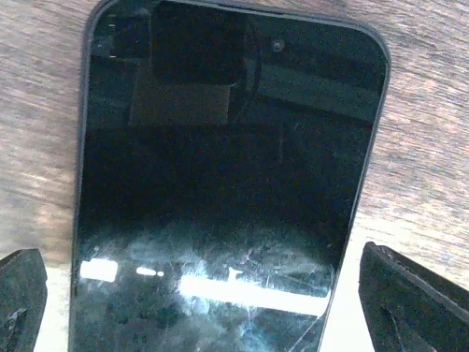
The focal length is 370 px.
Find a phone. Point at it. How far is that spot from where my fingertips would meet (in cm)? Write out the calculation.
Where the fingertips would meet: pixel (202, 269), depth ≈ 9.5 cm
Phone: pixel (230, 113), depth ≈ 8.9 cm
Forward = object depth - fingertip depth = 8.9 - 9.5 = -0.6 cm
Right of the fingertips ≈ 0.7 cm
Down from the fingertips ≈ -4.0 cm
Total distance = sqrt(forward^2 + right^2 + down^2) = sqrt((-0.6)^2 + 0.7^2 + (-4.0)^2) = 4.1 cm
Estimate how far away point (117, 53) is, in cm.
8.3
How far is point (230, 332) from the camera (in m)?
0.11
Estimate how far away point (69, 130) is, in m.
0.09
